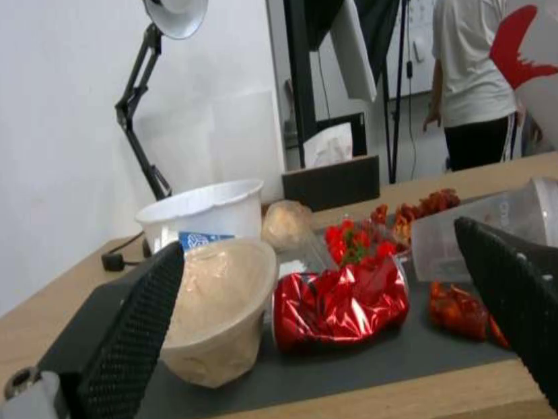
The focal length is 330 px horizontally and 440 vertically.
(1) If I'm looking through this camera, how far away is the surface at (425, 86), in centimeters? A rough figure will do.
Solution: 253 cm
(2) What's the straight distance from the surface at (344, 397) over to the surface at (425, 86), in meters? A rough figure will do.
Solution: 2.64 m
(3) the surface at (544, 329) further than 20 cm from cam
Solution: No
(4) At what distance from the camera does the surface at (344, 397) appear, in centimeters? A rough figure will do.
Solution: 26 cm
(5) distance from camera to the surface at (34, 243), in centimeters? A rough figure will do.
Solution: 92 cm
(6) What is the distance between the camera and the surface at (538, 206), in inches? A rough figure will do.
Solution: 12 in
